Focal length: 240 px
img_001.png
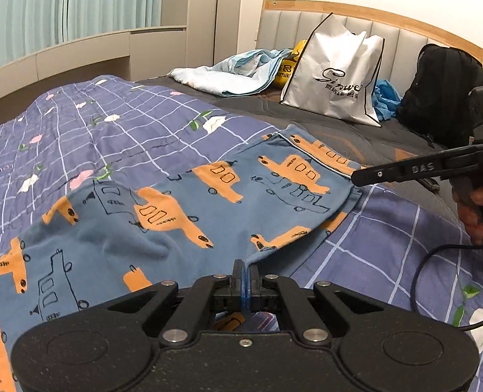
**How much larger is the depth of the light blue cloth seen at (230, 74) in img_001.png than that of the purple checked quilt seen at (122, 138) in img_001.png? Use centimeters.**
59.3

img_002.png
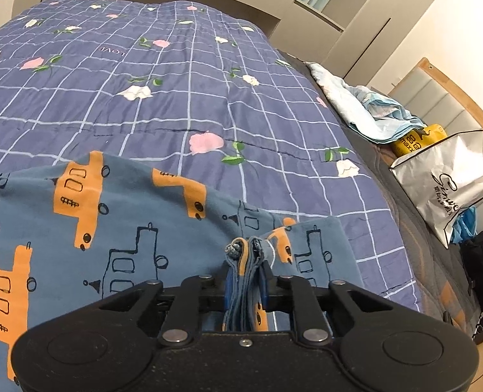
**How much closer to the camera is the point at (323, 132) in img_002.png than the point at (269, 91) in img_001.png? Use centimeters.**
48.1

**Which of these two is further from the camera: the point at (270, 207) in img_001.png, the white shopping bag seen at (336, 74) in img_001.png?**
white shopping bag seen at (336, 74) in img_001.png

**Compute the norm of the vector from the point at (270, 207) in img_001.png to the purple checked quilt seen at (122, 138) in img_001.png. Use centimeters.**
29.6

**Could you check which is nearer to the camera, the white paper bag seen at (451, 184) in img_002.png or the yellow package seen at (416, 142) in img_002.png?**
white paper bag

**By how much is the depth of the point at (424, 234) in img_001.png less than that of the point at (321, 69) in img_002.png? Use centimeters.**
76.9

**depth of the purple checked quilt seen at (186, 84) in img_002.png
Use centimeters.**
33.5

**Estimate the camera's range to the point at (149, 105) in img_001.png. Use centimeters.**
51.1

